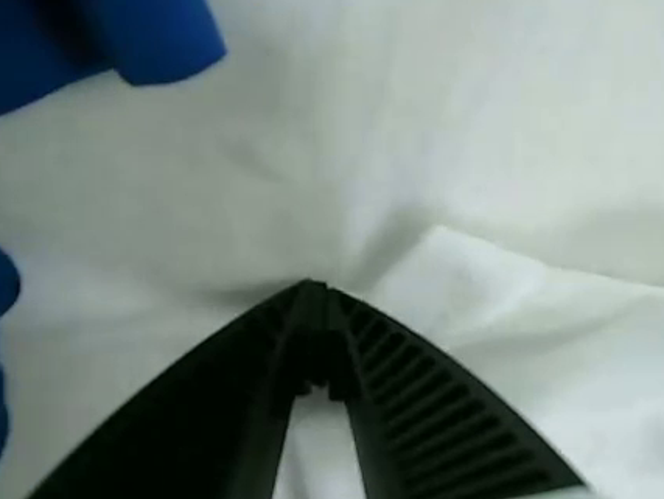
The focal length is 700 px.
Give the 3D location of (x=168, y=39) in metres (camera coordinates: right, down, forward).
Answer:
(-0.018, -0.023, 0.075)

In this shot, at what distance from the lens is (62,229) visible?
11.3 centimetres

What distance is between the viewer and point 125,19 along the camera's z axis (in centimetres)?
7.4

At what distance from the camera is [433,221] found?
0.112 meters

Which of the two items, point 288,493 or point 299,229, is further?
point 288,493

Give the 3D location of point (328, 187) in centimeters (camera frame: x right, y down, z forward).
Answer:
(0.0, -1.0, 10.9)

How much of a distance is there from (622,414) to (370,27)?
3.48 inches

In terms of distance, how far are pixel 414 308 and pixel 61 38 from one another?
69 mm

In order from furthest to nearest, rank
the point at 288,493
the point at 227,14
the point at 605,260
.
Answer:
the point at 288,493 > the point at 605,260 > the point at 227,14

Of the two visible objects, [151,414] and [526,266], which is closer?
[151,414]

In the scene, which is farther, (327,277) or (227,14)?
(327,277)

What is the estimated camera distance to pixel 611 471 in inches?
5.58

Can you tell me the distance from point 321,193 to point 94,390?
57mm

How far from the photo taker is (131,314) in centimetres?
12.1

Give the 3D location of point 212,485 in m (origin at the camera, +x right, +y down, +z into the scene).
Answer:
(-0.014, 0.027, 0.085)

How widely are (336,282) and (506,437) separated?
39 mm

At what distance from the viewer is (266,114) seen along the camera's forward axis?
0.103 metres

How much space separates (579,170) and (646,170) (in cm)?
1.0

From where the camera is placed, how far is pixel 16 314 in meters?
0.121

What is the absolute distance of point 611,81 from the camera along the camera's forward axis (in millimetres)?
100

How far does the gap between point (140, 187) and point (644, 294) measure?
0.280ft

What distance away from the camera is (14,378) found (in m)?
0.128

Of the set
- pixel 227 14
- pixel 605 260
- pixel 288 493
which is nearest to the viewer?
pixel 227 14
